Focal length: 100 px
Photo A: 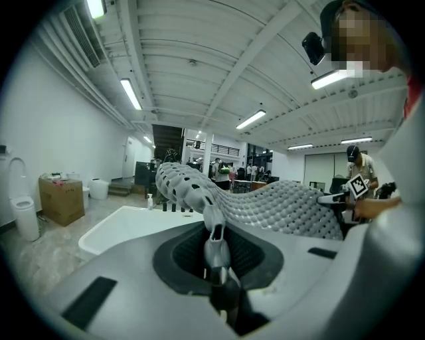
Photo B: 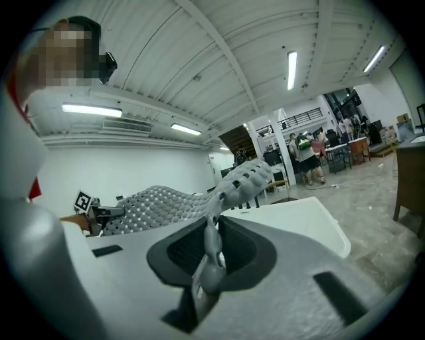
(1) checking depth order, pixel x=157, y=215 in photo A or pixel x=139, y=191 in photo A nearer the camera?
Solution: Weighing pixel x=157, y=215 in photo A against pixel x=139, y=191 in photo A for camera distance, the nearer is pixel x=157, y=215 in photo A.
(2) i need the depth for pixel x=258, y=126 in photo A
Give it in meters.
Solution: Relative to the camera, pixel x=258, y=126 in photo A sits at a depth of 3.36 m.
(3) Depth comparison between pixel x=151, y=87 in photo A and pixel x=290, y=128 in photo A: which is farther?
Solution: Comparing pixel x=290, y=128 in photo A and pixel x=151, y=87 in photo A, the more distant object is pixel x=290, y=128 in photo A.
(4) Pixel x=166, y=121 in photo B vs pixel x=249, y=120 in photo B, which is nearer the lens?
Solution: The nearer to the camera, of pixel x=166, y=121 in photo B and pixel x=249, y=120 in photo B, is pixel x=166, y=121 in photo B.
